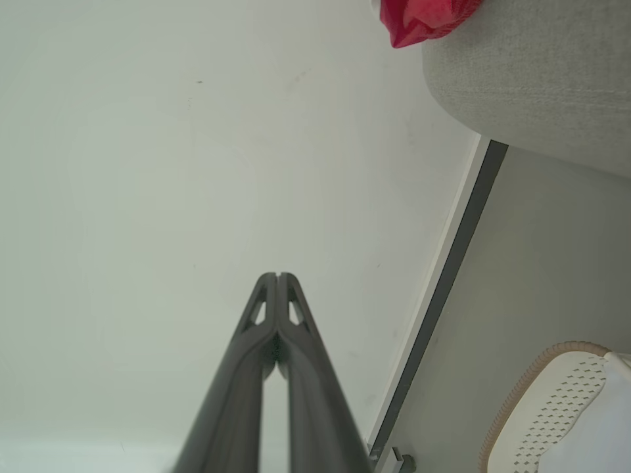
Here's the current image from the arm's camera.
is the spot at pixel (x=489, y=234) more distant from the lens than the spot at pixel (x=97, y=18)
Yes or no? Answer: Yes.
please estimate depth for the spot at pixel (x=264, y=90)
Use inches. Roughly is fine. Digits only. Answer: 22
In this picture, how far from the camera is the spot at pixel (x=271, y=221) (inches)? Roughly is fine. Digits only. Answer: 26
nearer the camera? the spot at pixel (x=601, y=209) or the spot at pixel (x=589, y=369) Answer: spot at pixel (x=589, y=369)
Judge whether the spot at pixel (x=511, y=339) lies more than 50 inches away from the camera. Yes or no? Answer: No.
